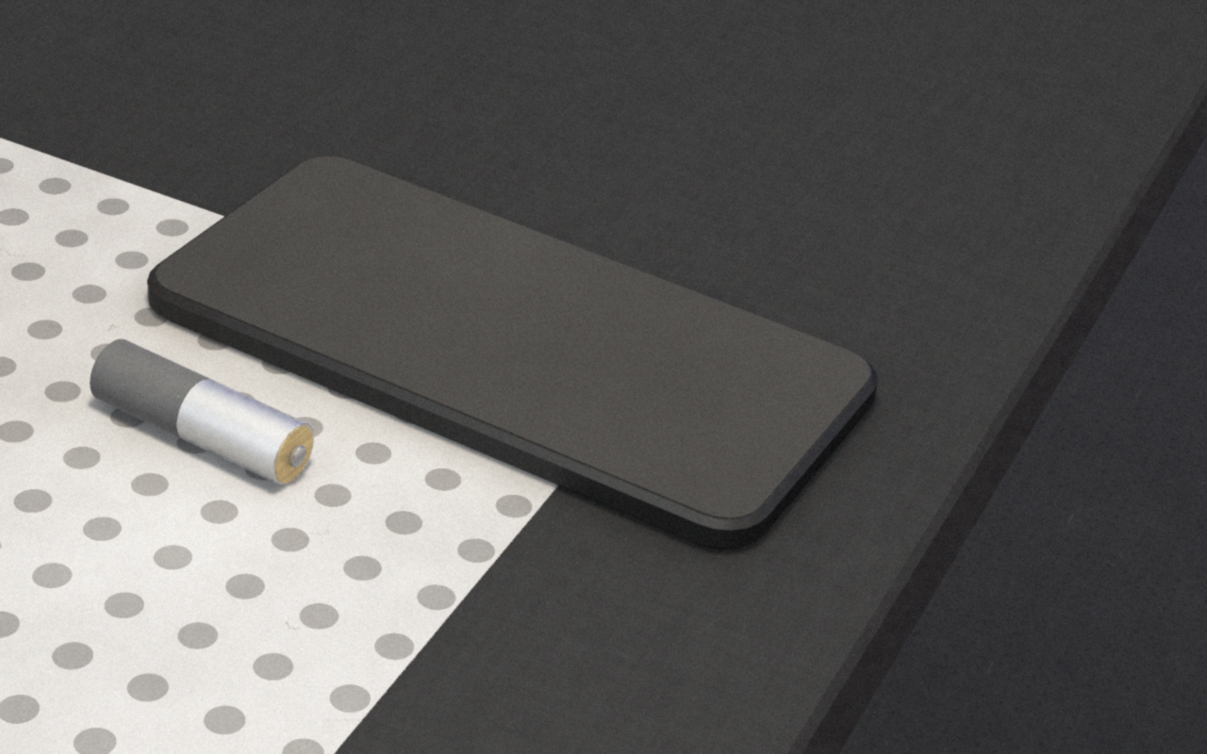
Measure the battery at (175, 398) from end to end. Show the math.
Real size ≈ 5.3 cm
Opposite edges: (95, 360), (307, 461)
Size in pixels = √((307 - 95)² + (461 - 360)²) = 235 px
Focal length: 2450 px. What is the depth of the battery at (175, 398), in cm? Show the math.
Depth = focal length · real size / size in pixels = 2450 · 5.3 / 235 = 55.3 cm
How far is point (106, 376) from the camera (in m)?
0.526
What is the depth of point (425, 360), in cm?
54.6
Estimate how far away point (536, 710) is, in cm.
47.1
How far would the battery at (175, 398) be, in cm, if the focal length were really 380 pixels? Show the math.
Depth = focal length · real size / size in pixels = 380 · 5.3 / 235 = 8.6 cm
